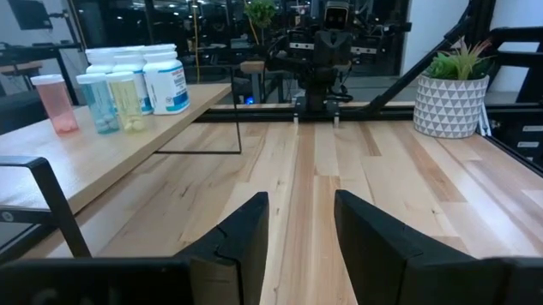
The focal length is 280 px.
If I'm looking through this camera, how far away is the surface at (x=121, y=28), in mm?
3131 mm
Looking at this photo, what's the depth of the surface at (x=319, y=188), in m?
0.45 m
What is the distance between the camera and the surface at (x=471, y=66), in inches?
22 in
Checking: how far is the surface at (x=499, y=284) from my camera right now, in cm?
4 cm
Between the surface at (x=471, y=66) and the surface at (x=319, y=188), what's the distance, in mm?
409 mm
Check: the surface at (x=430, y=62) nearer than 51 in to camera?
yes
